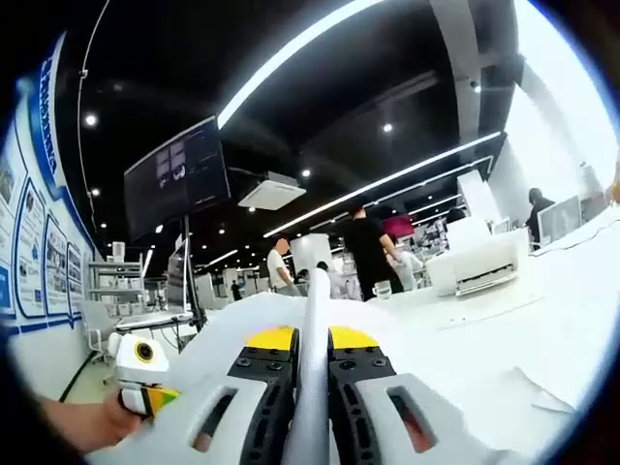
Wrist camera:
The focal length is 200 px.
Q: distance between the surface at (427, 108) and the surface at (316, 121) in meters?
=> ~1.81 m
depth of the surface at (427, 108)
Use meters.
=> Its depth is about 2.33 m.
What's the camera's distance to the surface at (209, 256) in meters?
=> About 4.98 m from the camera.
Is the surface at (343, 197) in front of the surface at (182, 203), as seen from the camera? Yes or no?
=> No.
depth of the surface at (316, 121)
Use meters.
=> 2.49 m or so.
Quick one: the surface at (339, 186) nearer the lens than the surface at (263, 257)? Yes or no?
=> Yes.
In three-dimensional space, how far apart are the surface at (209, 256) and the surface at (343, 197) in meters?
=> 3.76 m or so.
